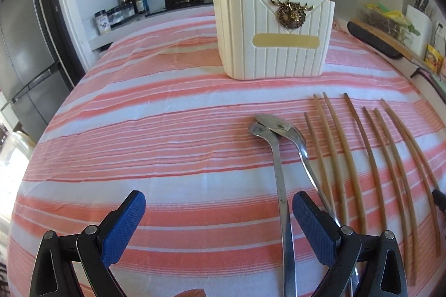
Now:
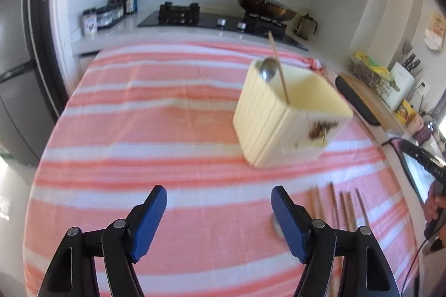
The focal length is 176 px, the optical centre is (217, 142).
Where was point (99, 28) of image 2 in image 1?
[112, 25]
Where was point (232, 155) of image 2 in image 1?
[212, 73]
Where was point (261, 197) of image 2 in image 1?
[238, 101]
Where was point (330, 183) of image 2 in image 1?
[345, 95]
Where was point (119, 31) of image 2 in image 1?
[131, 25]
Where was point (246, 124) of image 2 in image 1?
[220, 40]
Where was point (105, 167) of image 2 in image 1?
[95, 102]
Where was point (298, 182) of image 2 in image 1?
[296, 89]
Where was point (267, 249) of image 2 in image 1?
[239, 158]
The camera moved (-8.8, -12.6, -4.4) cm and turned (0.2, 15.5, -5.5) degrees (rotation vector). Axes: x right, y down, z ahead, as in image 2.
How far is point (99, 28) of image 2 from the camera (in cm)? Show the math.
Same point in image 1: (112, 25)
Lens distortion: too large to triangulate
Depth by eye ≈ 46.5 cm
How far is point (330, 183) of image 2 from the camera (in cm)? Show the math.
Same point in image 1: (345, 95)
Lens distortion: too large to triangulate
Depth by eye ≈ 27.3 cm
